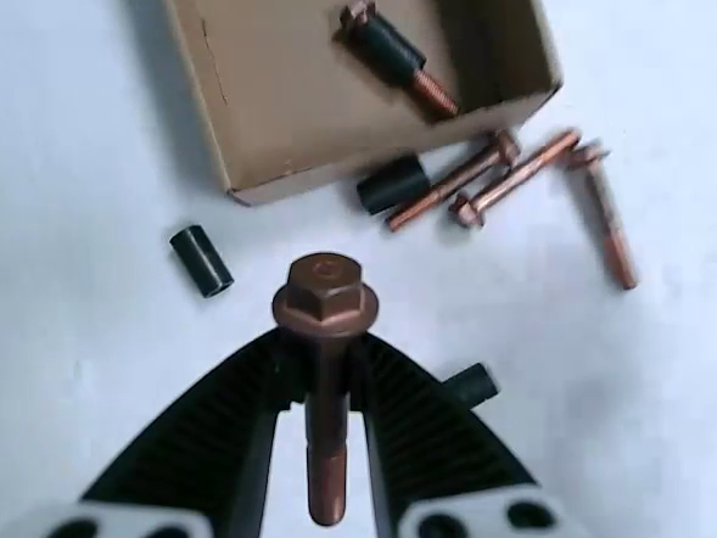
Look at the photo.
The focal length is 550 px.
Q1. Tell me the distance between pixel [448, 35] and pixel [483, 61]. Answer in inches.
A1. 1.0 inches

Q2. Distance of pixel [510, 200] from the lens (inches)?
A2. 11.7 inches

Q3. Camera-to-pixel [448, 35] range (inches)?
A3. 12.0 inches

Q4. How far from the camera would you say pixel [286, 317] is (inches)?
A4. 4.8 inches

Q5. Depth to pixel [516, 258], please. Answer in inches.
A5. 11.6 inches

